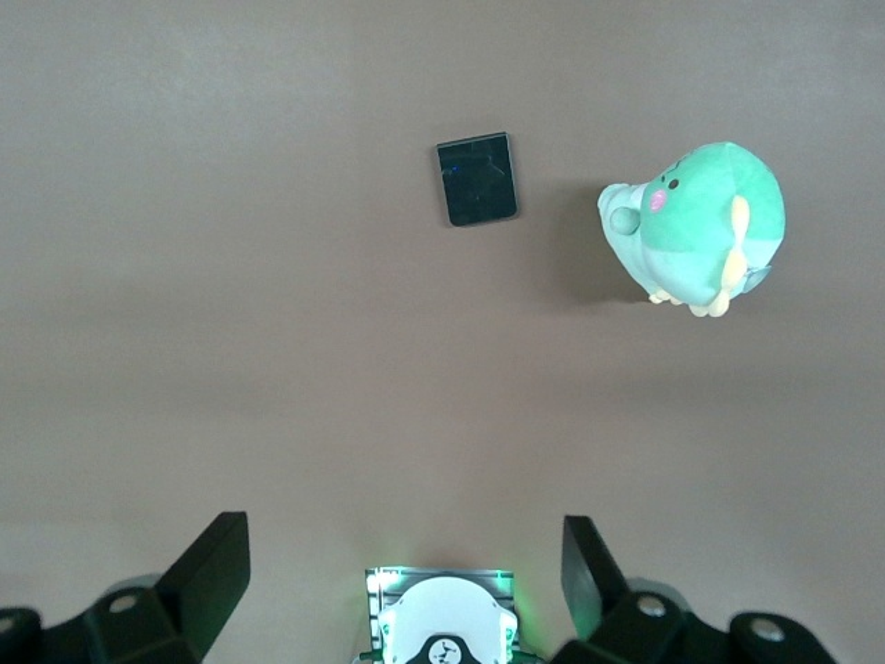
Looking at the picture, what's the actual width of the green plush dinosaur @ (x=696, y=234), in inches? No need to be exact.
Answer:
around 6 in
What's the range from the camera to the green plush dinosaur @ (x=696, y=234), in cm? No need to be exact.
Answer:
around 41 cm
